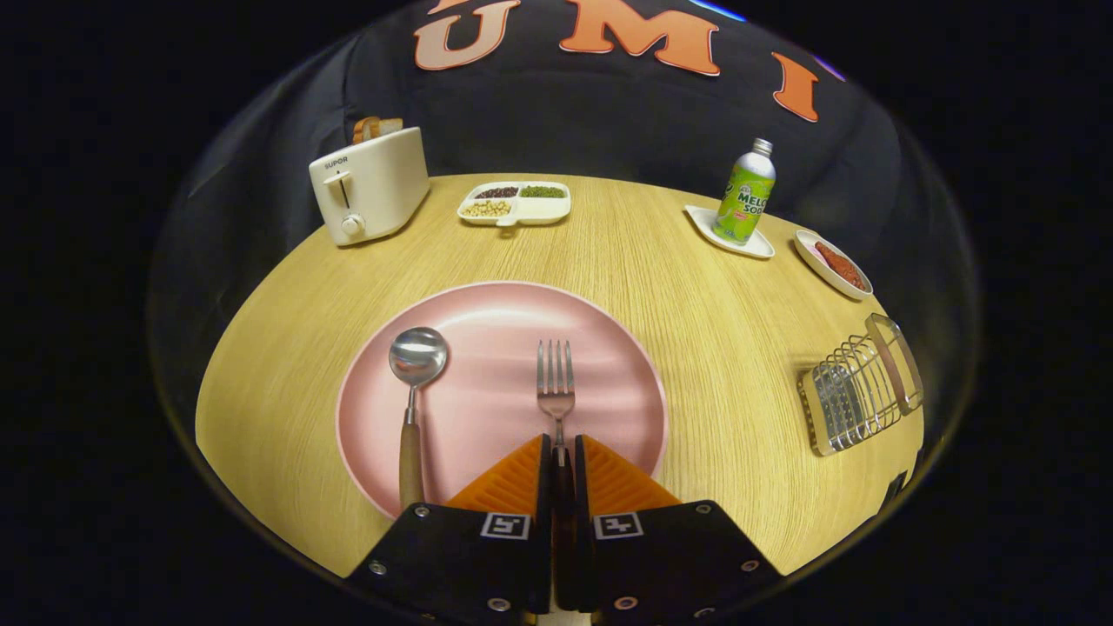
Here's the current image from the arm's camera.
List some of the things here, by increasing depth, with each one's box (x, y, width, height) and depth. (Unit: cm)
1. pink plate: [337, 282, 331, 235], 16.8 cm
2. spoon with wooden handle: [389, 327, 59, 182], 17.9 cm
3. white toaster: [309, 127, 121, 119], 24.8 cm
4. green soda bottle: [712, 138, 64, 106], 26.1 cm
5. white divided tray: [457, 181, 114, 46], 34.9 cm
6. white oval dish: [684, 205, 91, 53], 36.1 cm

